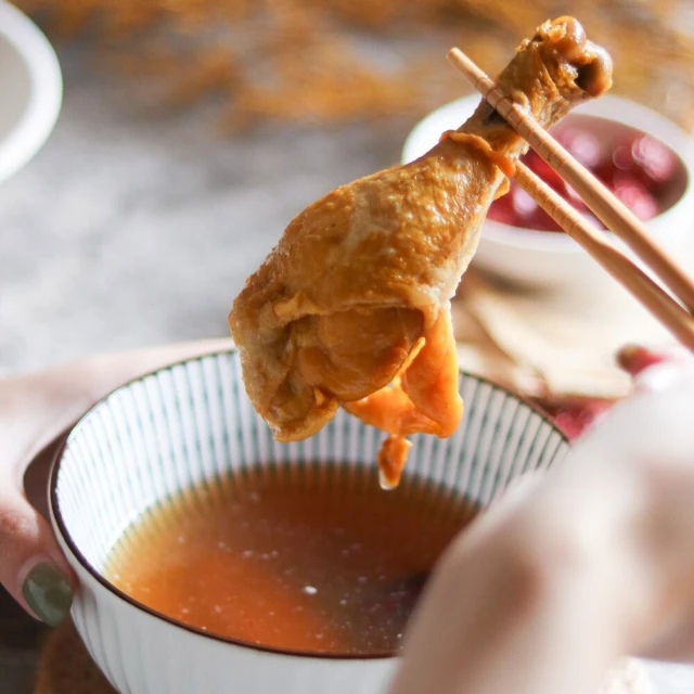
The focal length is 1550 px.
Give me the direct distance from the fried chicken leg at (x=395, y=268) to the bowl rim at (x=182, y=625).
The distance is about 113 mm.
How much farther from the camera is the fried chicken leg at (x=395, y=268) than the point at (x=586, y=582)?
Roughly 91 mm.
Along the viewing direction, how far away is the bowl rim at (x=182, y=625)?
Close to 415 mm.
